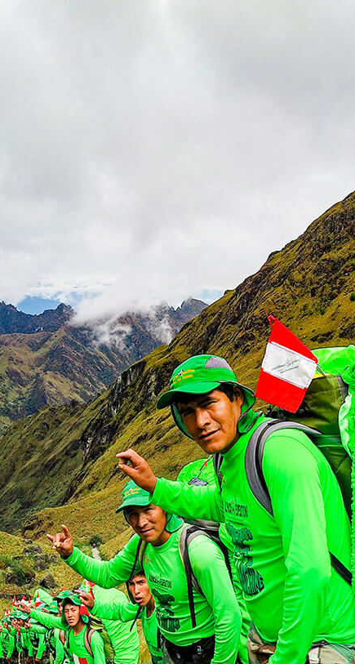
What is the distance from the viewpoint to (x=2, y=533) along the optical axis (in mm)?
76850

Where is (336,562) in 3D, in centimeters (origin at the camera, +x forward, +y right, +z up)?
(319, 80, -117)

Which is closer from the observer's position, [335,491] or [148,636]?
[335,491]

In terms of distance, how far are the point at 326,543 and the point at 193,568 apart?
2130mm

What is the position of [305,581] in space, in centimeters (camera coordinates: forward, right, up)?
(283, 57, -112)

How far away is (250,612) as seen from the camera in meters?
3.36

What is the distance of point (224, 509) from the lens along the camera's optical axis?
141 inches

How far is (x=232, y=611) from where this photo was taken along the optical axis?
183 inches

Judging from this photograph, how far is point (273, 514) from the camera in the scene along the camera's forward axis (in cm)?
318

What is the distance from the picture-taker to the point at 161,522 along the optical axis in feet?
16.7

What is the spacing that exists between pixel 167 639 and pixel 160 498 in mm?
1175

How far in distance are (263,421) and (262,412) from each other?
1.63 ft

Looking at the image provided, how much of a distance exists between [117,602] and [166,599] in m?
4.10

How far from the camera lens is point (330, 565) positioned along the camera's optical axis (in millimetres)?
2974

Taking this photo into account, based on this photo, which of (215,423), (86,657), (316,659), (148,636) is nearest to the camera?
(316,659)

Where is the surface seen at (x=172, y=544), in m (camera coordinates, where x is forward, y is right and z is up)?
(5.03, -0.04, -1.68)

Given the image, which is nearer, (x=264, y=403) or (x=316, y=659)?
(x=316, y=659)

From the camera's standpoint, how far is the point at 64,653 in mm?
9729

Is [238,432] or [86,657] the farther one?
[86,657]

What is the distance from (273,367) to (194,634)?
263 centimetres

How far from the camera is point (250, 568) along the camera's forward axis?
3.36 m

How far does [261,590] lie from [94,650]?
6.55 metres

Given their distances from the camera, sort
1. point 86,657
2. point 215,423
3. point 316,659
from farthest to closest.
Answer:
point 86,657 → point 215,423 → point 316,659
